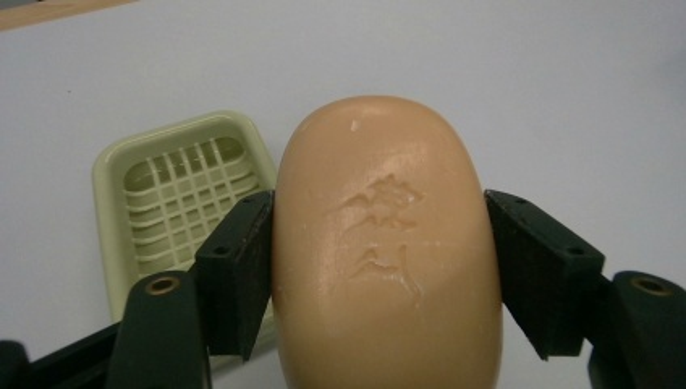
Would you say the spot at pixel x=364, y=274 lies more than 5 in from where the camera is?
no
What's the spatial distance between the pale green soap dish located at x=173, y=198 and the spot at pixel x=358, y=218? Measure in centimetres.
14.0
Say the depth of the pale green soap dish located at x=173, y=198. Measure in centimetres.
18.3
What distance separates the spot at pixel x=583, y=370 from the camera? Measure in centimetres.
16.4
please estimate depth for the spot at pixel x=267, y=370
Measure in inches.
6.3
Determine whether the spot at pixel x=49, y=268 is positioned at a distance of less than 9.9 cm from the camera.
no
